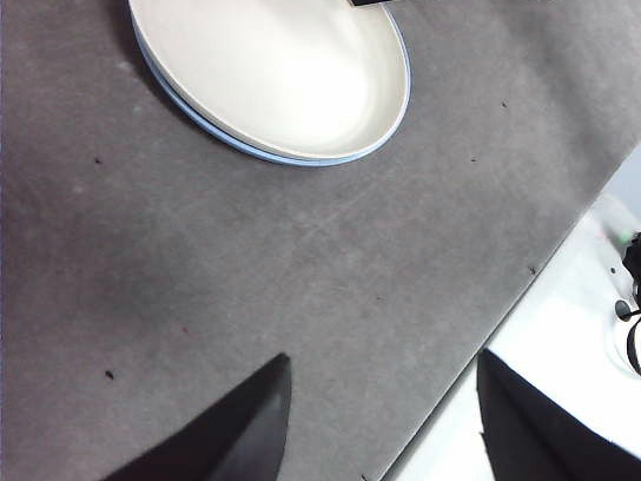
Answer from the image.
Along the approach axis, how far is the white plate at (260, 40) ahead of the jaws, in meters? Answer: 0.310 m
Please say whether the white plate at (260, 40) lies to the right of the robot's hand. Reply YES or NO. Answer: NO
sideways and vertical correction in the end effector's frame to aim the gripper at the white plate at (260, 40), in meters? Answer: 0.092 m left / 0.069 m up
